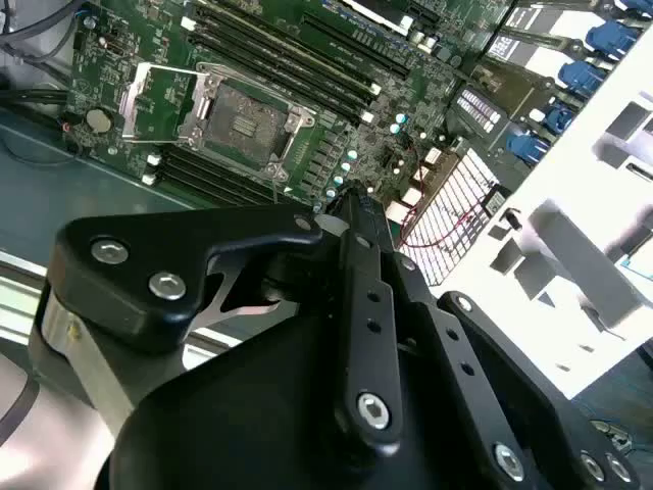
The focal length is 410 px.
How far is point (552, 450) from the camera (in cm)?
8.3
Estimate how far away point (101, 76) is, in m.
0.326
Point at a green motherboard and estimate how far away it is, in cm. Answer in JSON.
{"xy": [289, 97], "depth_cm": 32.7}
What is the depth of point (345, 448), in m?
0.063
